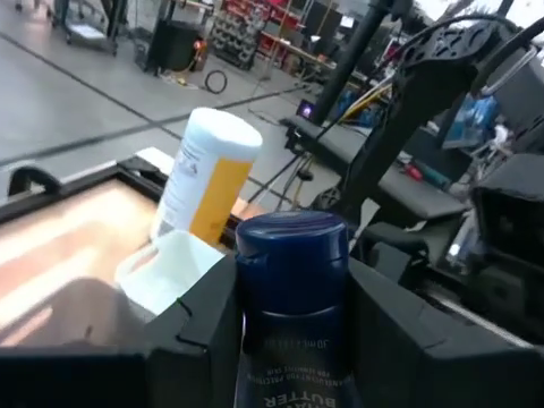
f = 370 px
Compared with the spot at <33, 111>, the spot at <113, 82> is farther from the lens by 42.8 inches.
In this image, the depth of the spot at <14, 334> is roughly 11.5 inches.
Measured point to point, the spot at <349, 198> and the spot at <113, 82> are 145.4 inches apart.
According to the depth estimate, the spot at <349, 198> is 21.5 inches from the camera.
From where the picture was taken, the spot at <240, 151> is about 19.0 inches away.
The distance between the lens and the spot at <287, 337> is 3.4 inches.
